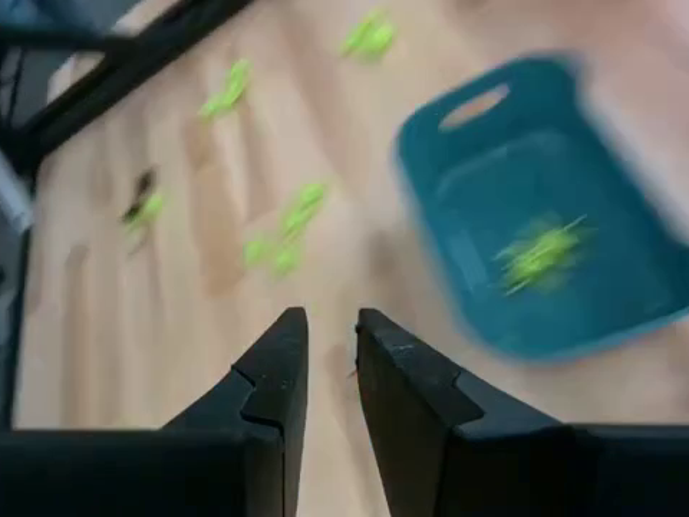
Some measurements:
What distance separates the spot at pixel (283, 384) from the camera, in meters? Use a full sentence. Looking through the camera, the spot at pixel (283, 384) is about 0.070 meters away.
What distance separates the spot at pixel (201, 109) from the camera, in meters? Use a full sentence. Looking through the camera, the spot at pixel (201, 109) is about 0.468 meters away.
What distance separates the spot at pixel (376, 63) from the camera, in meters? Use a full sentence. Looking through the camera, the spot at pixel (376, 63) is about 0.386 meters away.
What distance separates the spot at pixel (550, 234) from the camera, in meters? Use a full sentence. Looking through the camera, the spot at pixel (550, 234) is about 0.270 meters away.
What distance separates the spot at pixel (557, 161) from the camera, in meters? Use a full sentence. Looking through the camera, the spot at pixel (557, 161) is about 0.284 meters away.
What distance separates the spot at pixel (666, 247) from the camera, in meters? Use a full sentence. Looking through the camera, the spot at pixel (666, 247) is about 0.228 meters away.
